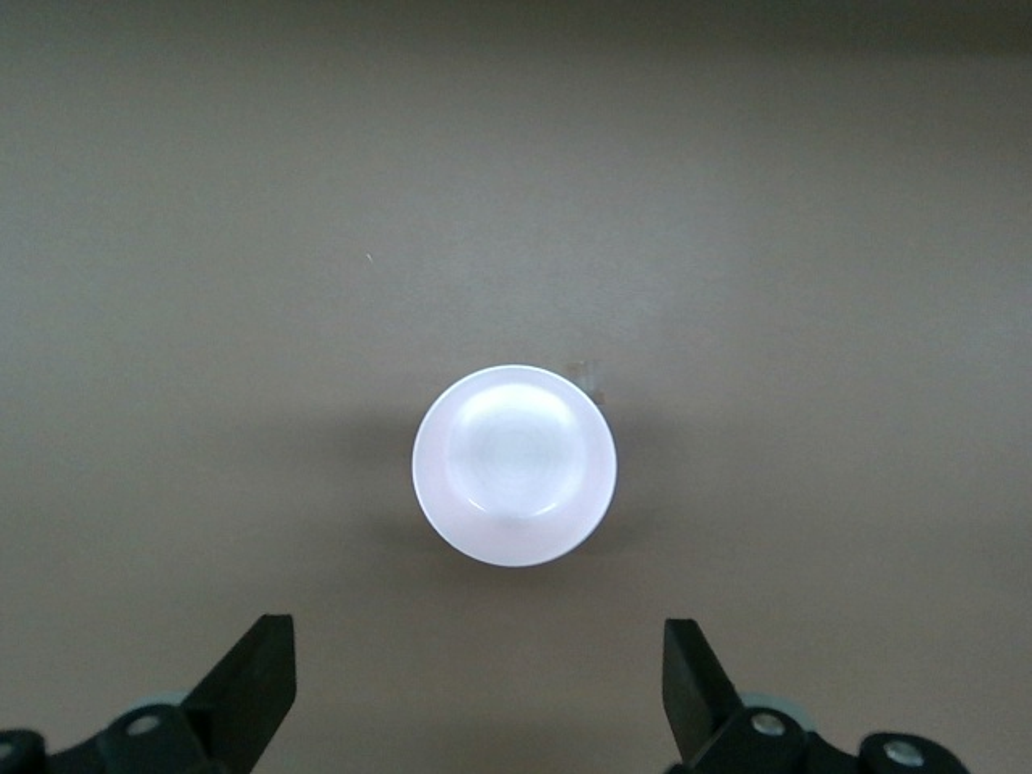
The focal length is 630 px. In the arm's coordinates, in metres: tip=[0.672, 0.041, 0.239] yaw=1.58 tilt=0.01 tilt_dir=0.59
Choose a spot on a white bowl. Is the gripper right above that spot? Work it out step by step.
White bowl: pixel (513, 455)
Where the gripper would land: (504, 453)
Error right in the image: about 0.006 m
Error up in the image: about -0.001 m
Image right, in the arm's axes = (cos(yaw), sin(yaw)) = (cos(1.58), sin(1.58)) = (-0.009, 1.000)
Image up, in the arm's axes = (-sin(yaw), cos(yaw)) = (-1.000, -0.009)
Move = error right * image right + error up * image up = 0.006 * (-0.009, 1.000) + (-0.001) * (-1.000, -0.009) = (0.001, 0.006) m
Target = tip + move = (0.672, 0.041) + (0.001, 0.006) = (0.673, 0.047) m
Length of the move = sqrt(0.001^2 + 0.006^2) = 0.006 m
Lined up (within 0.02 m)? 0.006 < 0.02, so yes
